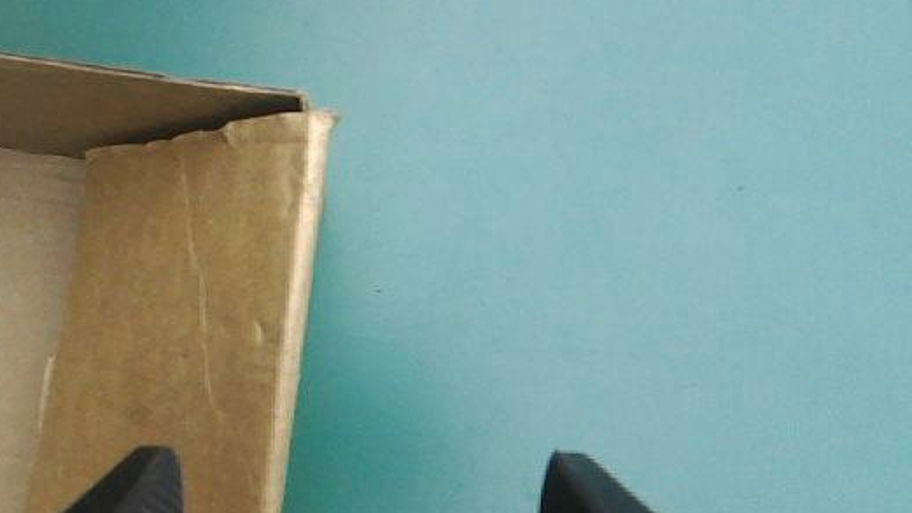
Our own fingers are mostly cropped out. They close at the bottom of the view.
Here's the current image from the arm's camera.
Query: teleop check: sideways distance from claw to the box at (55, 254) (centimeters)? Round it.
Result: 9 cm left, approximately.
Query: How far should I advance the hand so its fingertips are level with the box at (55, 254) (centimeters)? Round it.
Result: Around 15 cm forward.
